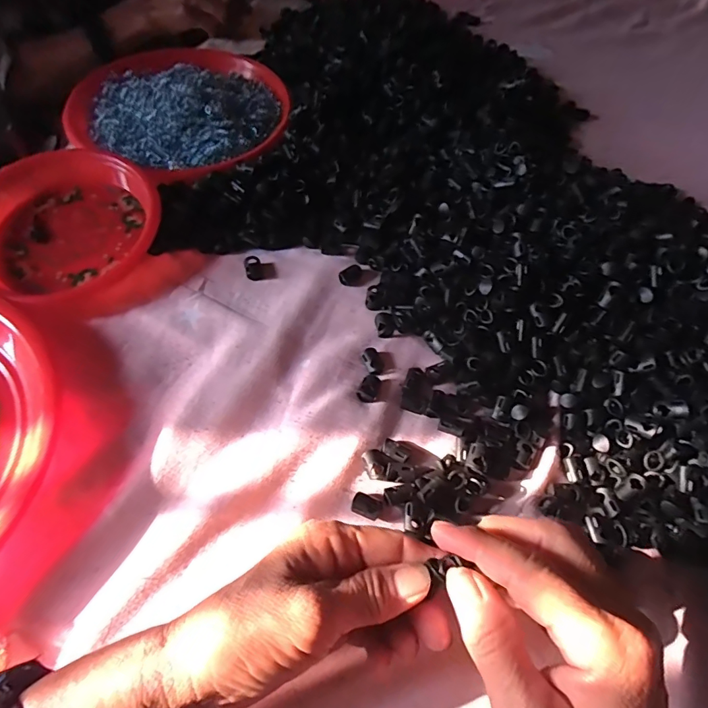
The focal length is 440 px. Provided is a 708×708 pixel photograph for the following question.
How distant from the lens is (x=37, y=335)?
31.2cm

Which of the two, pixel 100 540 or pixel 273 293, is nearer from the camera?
pixel 100 540

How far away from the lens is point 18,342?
30.7 cm

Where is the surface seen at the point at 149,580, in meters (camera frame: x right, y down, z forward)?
(-0.122, 0.135, 0.257)

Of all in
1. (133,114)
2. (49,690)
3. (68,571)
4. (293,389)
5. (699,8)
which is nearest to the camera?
(49,690)

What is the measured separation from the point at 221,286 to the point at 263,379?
3.90 inches

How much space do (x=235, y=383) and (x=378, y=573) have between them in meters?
0.17

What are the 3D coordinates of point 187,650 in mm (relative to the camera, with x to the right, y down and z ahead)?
(-72, 127, 185)

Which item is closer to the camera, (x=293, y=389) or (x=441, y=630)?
(x=441, y=630)

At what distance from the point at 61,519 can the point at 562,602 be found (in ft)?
0.91

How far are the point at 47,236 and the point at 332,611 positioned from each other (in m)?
0.38

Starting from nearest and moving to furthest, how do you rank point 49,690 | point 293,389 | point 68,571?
point 49,690 < point 68,571 < point 293,389

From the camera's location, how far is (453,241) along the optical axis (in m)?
0.38

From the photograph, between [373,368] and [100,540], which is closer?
[100,540]

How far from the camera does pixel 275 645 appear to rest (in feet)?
0.60

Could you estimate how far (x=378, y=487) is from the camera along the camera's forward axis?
29.9 centimetres

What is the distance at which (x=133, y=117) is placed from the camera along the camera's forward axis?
0.44 meters

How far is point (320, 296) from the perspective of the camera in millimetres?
379

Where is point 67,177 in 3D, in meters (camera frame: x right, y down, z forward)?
(-0.263, -0.161, 0.400)

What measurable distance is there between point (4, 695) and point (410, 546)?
0.634 ft

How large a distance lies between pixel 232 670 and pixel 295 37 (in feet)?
2.09

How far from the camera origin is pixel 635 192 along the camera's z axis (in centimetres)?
38.9

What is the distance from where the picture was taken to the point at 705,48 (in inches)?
25.32
